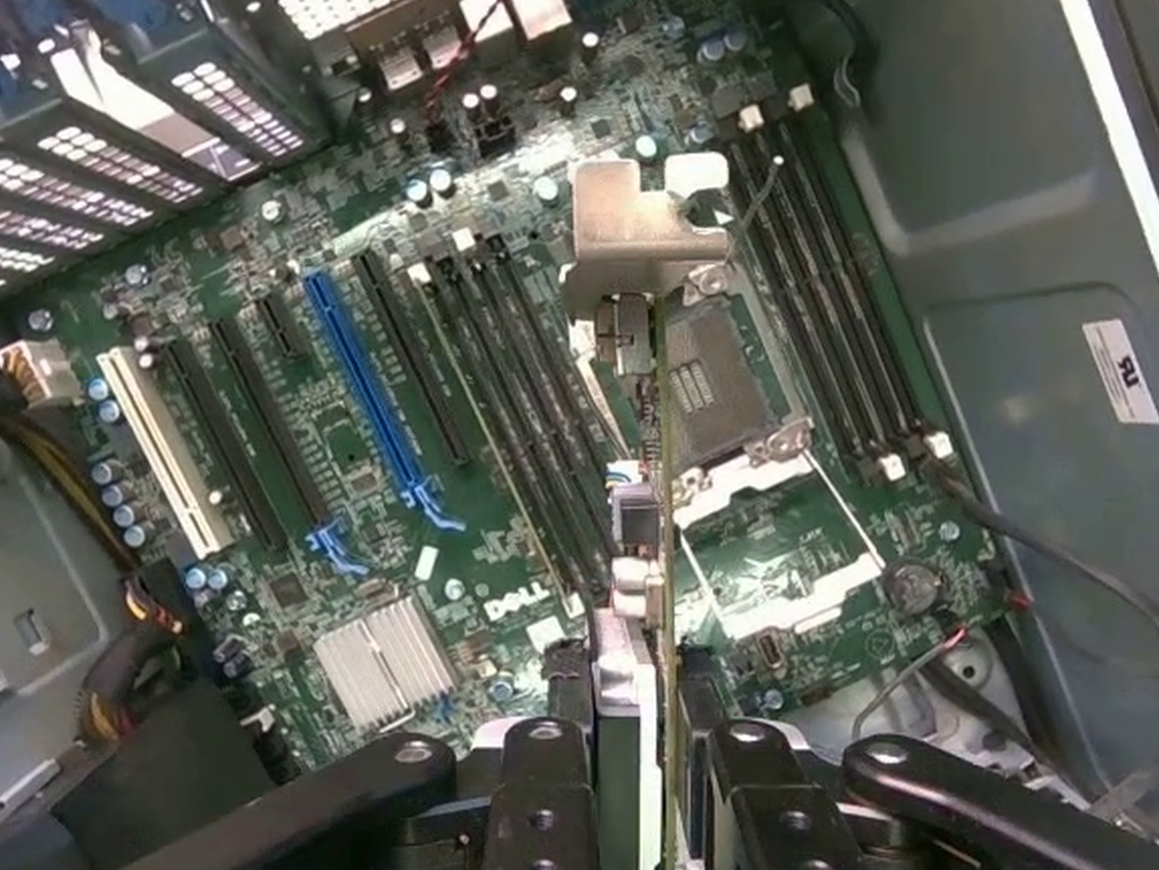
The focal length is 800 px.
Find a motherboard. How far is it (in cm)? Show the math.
Location: (350, 414)
Endpoints: (189, 595), (878, 250)
Size in the image = √((878 − 189)² + (595 − 250)²) = 771 px
Physical size ≈ 30.8 cm
Distance = focal length × physical size / size in the image = 800 × 30.8 / 771 = 32.0 cm
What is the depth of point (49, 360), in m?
0.291
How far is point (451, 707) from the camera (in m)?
0.325
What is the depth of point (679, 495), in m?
0.313
